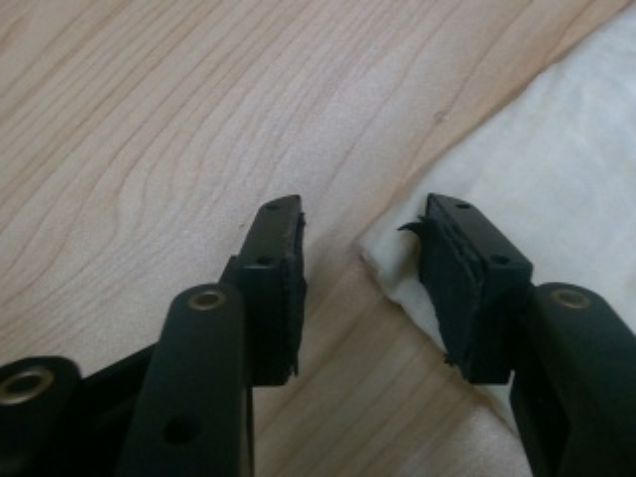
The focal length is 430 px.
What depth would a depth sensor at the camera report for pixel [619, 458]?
Approximately 4.5 centimetres
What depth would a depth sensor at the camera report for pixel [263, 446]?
Approximately 10.6 centimetres
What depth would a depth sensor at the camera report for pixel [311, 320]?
Approximately 11.1 centimetres
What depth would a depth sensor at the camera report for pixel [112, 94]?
Approximately 13.3 centimetres
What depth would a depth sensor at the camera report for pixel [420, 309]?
Approximately 10.9 centimetres
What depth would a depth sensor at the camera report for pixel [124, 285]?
Approximately 12.0 centimetres
